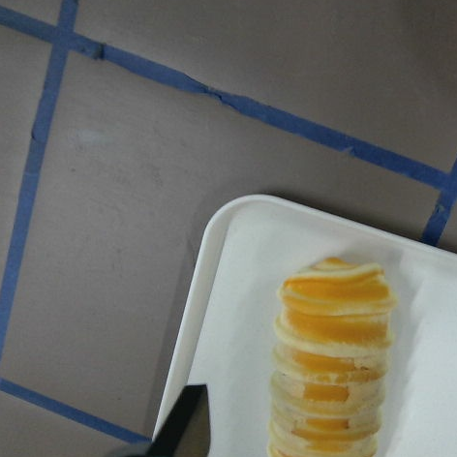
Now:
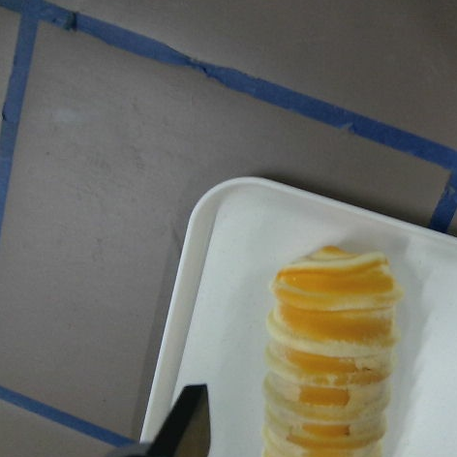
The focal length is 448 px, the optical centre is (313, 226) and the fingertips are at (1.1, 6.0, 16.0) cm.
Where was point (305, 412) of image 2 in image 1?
[309, 408]
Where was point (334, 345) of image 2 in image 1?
[336, 346]
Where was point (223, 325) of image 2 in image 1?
[232, 329]
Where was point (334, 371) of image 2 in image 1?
[335, 370]
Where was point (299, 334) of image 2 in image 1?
[304, 337]
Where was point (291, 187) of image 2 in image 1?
[297, 204]
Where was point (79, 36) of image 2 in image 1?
[106, 65]
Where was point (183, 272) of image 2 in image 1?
[197, 280]
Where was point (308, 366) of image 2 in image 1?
[312, 365]
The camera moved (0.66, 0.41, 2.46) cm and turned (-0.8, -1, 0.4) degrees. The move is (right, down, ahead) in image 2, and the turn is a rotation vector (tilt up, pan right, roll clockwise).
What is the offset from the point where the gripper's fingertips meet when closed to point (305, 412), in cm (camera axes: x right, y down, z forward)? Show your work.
Same point in image 1: (309, 408)
Lens distortion: small
Without the rotation = (309, 408) rotated by (0.8, 1, -0.4) degrees = (318, 401)
Shift in x = 318 - 305 = 13 px
Pixels from centre = 318 - 313 = 5 px
Depth = (focal length * move right - pixels from centre * move ahead) / shift = (448 * 0.66 - 5 * 2.46) / 13 = (295.68 - 12.3) / 13 = 283.38 / 13 = 21.8 cm
Right of the camera = (x - centre x) * depth / focal length = (305 - 313) * 21.8 / 448 = -0.4 cm
Down from the camera = (y - centre y) * depth / focal length = (412 - 226) * 21.8 / 448 = 9.1 cm
From the fingertips = (right, down, depth) - fingertips = (-0.4, 9.1, 21.8) - (1.1, 6.0, 16.0) = (-1.5, 3.1, 5.8) cm
Between the fingers? no
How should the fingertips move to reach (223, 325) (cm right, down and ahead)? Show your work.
Same point in image 1: (232, 329)
Lens distortion: small
Without the rotation = (232, 329) rotated by (0.8, 1, -0.4) degrees = (241, 323)
Shift in x = 241 - 223 = 18 px
Pixels from centre = 241 - 313 = -72 px
Depth = (focal length * move right - pixels from centre * move ahead) / shift = (448 * 0.66 - (-72) * 2.46) / 18 = (295.68 - (-177.12)) / 18 = 472.8 / 18 = 26.3 cm
Right of the camera = (x - centre x) * depth / focal length = (223 - 313) * 26.3 / 448 = -5.3 cm
Down from the camera = (y - centre y) * depth / focal length = (325 - 226) * 26.3 / 448 = 5.8 cm
From the fingertips = (right, down, depth) - fingertips = (-5.3, 5.8, 26.3) - (1.1, 6.0, 16.0) = (-6.4, -0.2, 10.3) cm
Between the fingers? no
